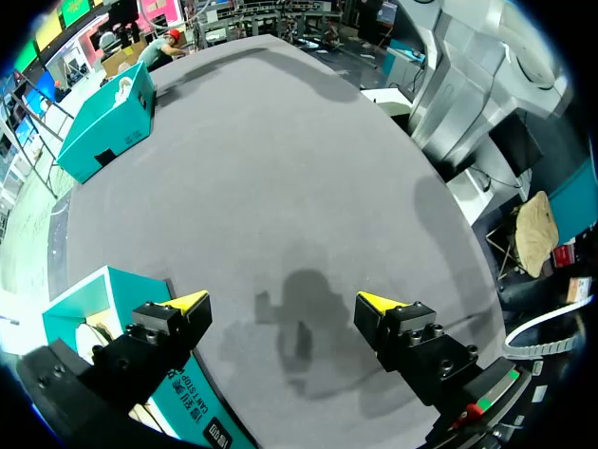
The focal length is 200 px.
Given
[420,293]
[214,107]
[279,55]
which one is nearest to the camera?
[420,293]

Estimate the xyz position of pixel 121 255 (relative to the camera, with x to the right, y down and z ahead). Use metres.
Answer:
(-0.350, 0.063, 0.280)

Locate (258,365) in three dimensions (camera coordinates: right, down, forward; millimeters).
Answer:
(-59, 214, 244)

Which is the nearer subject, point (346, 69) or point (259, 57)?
point (259, 57)

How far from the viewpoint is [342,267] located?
1.011 feet

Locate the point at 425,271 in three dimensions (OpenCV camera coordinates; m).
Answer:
(0.235, 0.086, 0.312)

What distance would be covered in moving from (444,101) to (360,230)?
1.978 feet

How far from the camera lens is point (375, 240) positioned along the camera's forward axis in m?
0.33

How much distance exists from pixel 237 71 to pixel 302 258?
0.64 m

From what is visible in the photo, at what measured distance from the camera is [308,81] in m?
0.49

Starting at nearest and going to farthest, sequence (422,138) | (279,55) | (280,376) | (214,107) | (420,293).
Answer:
(280,376)
(420,293)
(214,107)
(279,55)
(422,138)

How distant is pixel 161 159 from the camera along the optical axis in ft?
1.19

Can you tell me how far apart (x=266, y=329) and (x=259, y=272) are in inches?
3.49

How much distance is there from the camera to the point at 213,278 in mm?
288

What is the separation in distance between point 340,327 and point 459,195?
2.592ft

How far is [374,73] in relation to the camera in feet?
6.31

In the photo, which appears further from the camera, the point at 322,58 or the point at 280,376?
the point at 322,58

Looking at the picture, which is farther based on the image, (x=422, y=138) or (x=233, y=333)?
(x=422, y=138)

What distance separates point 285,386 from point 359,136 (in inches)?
20.04

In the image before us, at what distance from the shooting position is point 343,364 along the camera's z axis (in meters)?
0.25

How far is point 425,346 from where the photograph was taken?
0.06 meters

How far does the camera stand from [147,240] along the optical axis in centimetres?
29.8

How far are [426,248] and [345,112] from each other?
14.56 inches
